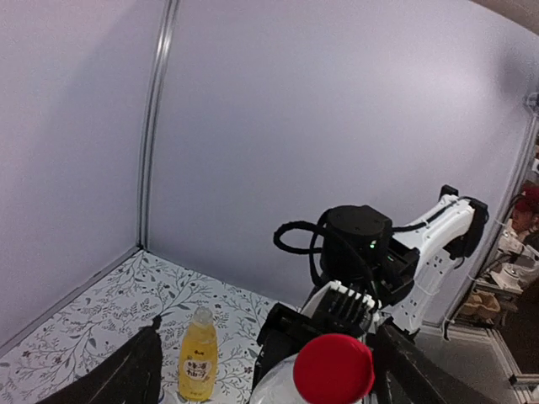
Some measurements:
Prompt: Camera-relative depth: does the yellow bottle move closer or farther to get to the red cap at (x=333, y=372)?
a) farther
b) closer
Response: b

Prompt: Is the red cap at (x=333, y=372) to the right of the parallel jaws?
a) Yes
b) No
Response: a

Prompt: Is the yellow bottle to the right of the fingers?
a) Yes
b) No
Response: b

